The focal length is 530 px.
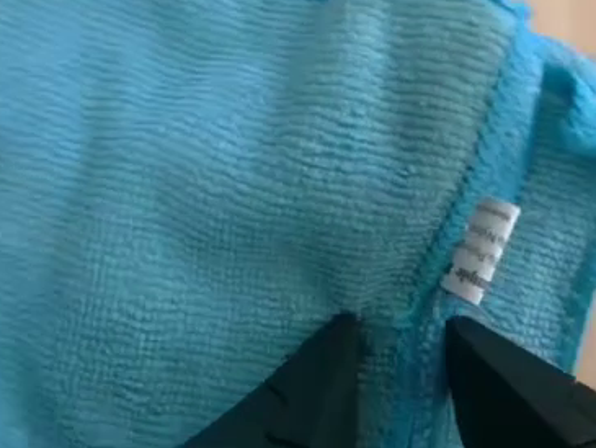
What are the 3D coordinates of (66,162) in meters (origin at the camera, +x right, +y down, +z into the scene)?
(-0.047, -0.012, 0.117)

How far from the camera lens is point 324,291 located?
104mm

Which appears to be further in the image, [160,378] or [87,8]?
[87,8]

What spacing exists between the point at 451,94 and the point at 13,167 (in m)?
0.09

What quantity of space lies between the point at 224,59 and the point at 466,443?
0.10 metres

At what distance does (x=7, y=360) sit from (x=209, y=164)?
0.06 metres

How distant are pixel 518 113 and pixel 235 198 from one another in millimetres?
58

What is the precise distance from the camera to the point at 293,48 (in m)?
0.12

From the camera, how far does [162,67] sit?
125mm

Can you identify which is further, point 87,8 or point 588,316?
point 87,8

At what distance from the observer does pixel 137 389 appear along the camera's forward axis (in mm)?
105

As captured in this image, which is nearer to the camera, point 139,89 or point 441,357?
point 441,357

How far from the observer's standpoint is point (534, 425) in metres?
0.06

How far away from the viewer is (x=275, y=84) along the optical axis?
11.3cm

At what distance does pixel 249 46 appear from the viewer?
12.3cm

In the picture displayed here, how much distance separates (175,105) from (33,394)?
0.06 m

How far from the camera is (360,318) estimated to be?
0.329 ft

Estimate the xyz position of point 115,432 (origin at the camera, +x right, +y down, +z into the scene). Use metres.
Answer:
(-0.035, 0.041, 0.106)

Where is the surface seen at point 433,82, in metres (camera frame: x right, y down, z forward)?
(0.026, -0.027, 0.101)

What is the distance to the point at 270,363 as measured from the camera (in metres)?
0.10

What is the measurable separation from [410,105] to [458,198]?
2.0 centimetres
